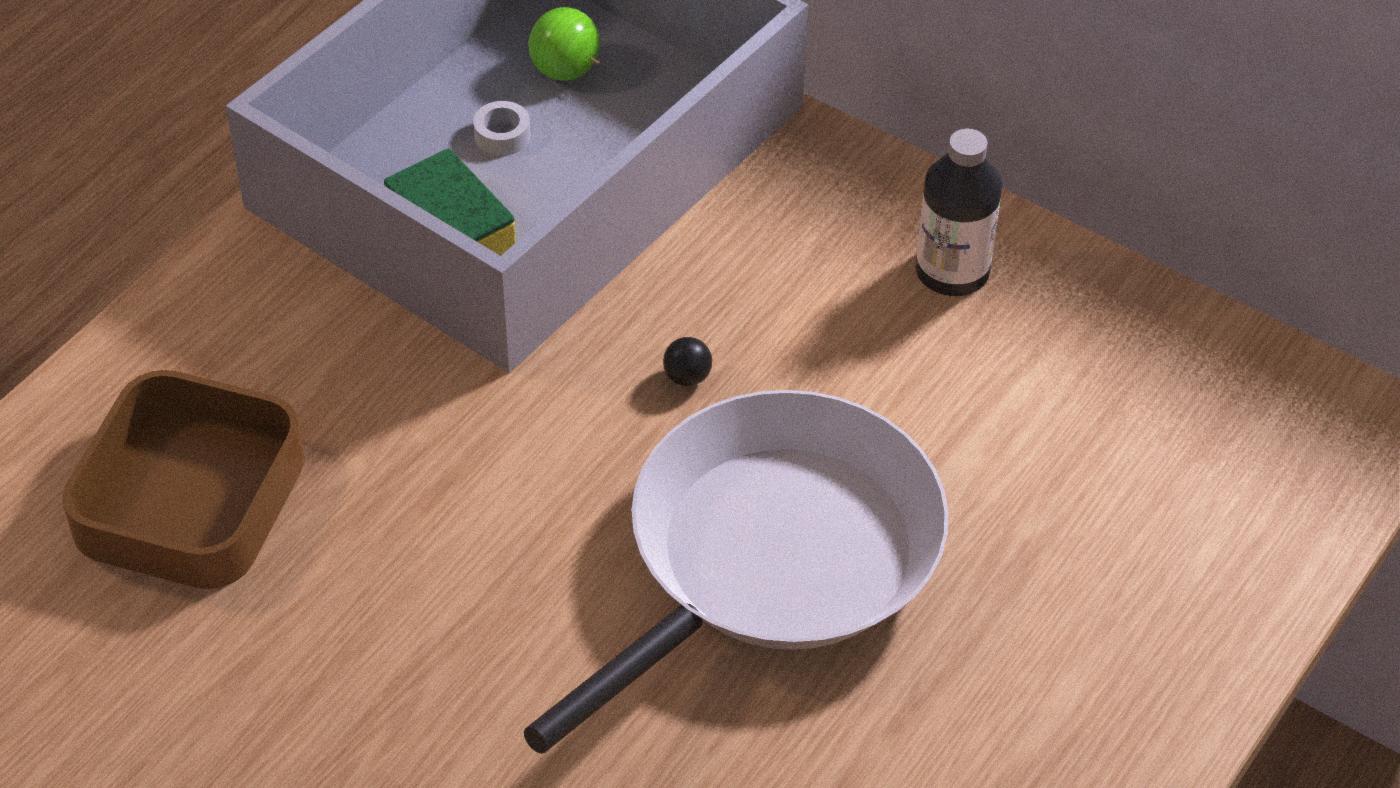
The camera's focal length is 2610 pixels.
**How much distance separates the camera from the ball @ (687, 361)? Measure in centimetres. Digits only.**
208

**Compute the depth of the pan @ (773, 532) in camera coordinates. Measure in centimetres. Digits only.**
201

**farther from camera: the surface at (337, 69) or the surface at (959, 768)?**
surface at (337, 69)

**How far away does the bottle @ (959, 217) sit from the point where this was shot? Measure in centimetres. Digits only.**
211

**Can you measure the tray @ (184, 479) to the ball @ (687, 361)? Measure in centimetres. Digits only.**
41

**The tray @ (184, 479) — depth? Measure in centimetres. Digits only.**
204

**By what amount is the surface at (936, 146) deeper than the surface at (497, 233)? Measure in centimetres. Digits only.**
51

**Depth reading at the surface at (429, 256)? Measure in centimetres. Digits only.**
208

